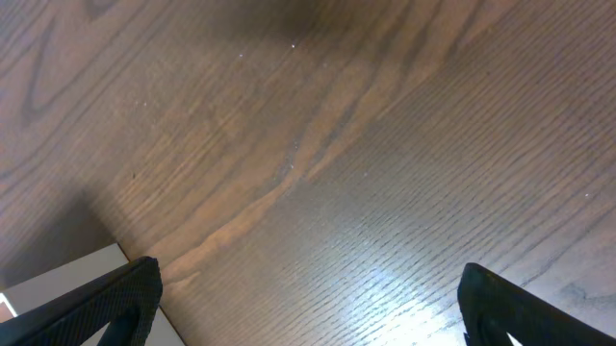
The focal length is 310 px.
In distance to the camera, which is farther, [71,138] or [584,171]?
[71,138]

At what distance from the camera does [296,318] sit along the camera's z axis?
0.279 meters

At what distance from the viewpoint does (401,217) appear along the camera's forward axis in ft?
0.812

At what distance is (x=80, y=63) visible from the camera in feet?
0.995

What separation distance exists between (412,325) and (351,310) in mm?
50

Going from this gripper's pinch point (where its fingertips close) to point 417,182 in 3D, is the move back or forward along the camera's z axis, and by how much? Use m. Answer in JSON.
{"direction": "forward", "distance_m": 0.147}

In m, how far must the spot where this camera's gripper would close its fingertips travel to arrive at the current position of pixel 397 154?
0.171

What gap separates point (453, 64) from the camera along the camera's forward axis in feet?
0.743

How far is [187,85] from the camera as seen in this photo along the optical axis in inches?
10.97

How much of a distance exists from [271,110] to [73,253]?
0.888 feet

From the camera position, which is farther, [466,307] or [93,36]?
[93,36]

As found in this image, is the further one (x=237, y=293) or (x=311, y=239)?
(x=237, y=293)

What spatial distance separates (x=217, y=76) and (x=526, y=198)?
26.2cm

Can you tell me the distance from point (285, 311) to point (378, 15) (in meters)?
0.259

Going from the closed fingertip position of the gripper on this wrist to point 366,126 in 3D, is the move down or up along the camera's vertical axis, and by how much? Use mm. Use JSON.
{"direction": "up", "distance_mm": 71}

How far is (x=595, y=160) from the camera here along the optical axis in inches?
8.35

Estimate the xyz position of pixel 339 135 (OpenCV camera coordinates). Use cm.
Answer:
(2.7, -2.9, 25.2)

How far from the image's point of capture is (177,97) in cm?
28.2

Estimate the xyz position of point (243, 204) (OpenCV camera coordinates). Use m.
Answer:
(-0.054, 0.029, 0.278)

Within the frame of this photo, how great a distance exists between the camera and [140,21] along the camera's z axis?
0.283m

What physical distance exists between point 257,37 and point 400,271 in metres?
0.225

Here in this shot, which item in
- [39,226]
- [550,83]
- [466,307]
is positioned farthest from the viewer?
[39,226]

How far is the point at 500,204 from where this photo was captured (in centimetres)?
22.9

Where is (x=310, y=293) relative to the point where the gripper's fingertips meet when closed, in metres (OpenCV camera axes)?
(0.005, 0.072, 0.178)

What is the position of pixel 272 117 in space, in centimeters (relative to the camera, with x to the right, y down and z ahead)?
(-2.7, -4.5, 26.3)

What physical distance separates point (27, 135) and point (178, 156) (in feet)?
0.606

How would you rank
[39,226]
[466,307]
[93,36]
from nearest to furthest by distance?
1. [466,307]
2. [93,36]
3. [39,226]
